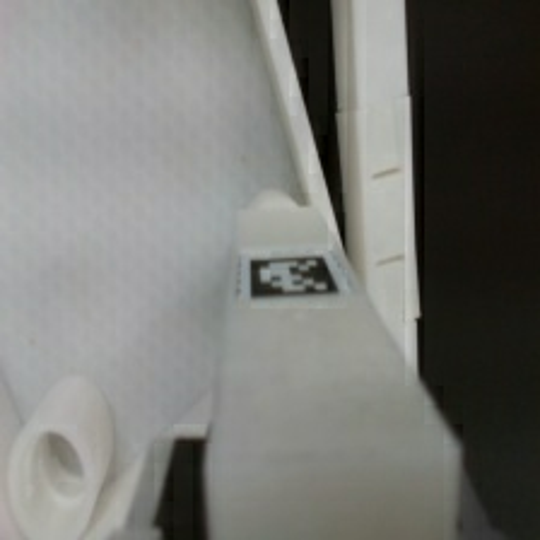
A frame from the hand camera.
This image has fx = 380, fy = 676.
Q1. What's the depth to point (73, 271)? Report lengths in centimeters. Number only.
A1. 16.7

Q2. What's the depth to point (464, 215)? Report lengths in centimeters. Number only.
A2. 18.5

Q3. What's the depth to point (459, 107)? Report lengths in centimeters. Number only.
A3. 17.8

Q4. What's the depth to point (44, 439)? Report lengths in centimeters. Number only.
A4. 15.9

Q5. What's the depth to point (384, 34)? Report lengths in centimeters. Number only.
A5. 14.5

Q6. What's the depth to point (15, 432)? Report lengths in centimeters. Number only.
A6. 16.8

